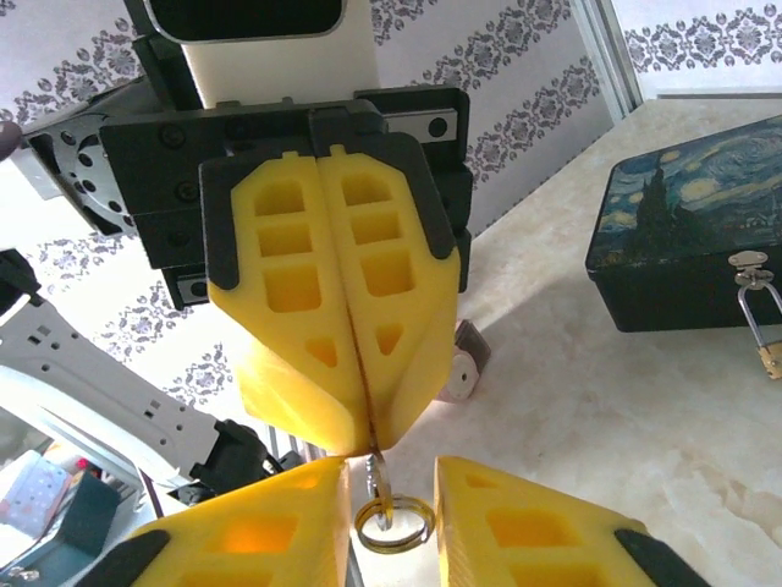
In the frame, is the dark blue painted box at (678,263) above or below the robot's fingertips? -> The dark blue painted box at (678,263) appears above the robot's fingertips in the frame.
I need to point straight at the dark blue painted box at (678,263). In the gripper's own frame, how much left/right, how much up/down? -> The in-plane displacement from the gripper axis to the dark blue painted box at (678,263) amounts to 9.0 inches to the right and 2.6 inches down.
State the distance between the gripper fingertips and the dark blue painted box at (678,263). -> About 14.6 inches from the dark blue painted box at (678,263).
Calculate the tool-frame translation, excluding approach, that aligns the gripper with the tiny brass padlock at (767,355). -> The in-plane displacement from the gripper axis to the tiny brass padlock at (767,355) amounts to 10.9 inches to the right and 4.6 inches down.
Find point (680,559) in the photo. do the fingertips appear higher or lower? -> In the photo, the fingertips appear higher than point (680,559).
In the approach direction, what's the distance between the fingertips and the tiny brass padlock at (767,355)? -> About 8.9 inches.
